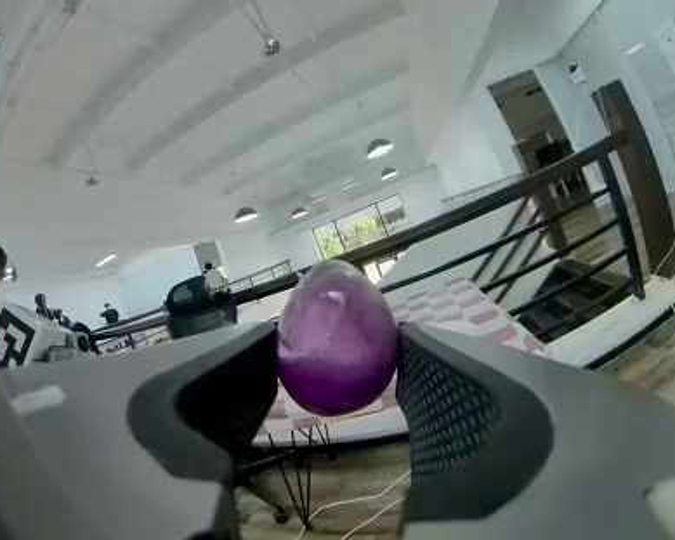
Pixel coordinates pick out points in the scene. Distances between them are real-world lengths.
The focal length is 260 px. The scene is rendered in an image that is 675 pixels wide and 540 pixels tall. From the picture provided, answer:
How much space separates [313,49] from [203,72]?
5.249 ft

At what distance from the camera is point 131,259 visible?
21.184 ft

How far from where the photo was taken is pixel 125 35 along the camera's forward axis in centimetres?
156.9

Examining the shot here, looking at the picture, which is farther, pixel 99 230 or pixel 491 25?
pixel 99 230

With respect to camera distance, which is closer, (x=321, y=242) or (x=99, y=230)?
(x=99, y=230)

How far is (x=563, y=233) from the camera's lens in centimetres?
217.7

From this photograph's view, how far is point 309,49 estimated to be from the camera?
2868mm

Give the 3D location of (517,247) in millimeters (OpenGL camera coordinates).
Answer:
(1826, 150, -2376)

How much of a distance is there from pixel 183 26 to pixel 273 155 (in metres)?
3.775

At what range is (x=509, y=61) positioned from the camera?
2.558m

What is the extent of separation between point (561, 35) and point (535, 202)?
2701 millimetres

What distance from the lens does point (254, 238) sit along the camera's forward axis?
287.51 inches

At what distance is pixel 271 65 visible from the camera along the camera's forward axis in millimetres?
3015

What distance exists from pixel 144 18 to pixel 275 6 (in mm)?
1453

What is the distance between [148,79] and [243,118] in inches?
77.14

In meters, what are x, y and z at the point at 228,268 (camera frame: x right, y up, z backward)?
(-2.967, -0.032, -6.981)

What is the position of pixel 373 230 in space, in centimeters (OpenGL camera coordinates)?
(97.8, 104.6, -694.8)

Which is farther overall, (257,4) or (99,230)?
(99,230)

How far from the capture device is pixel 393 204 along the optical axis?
266.51 inches

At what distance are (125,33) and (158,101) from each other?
1.365 metres

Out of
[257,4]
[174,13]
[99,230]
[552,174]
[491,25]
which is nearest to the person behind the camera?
[552,174]

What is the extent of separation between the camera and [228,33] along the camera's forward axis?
2204mm

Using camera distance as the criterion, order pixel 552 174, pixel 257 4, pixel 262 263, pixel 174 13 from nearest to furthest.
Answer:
pixel 552 174 → pixel 174 13 → pixel 257 4 → pixel 262 263
